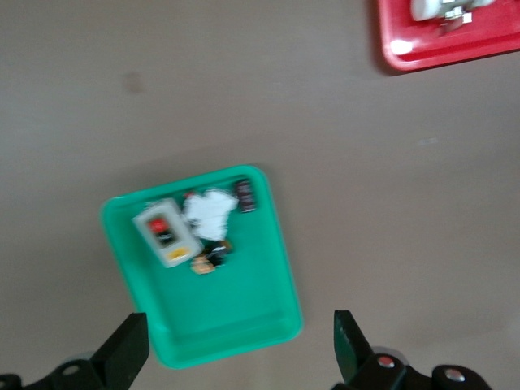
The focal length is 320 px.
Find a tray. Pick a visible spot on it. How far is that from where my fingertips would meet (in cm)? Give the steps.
Where the fingertips would meet: pixel (242, 317), depth ≈ 16.4 cm
Tray: pixel (240, 308), depth ≈ 57.5 cm
Ahead = object depth - fingertip depth = 57.5 - 16.4 = 41.1 cm
Right of the fingertips ≈ -2.9 cm
Down from the fingertips ≈ 13.9 cm
Straight-line distance = √(ahead² + right² + down²) = √(41.1² + (-2.9)² + 13.9²) = 43.5 cm
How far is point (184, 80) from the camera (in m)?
0.469
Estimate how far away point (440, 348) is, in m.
0.638
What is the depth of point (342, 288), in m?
0.583
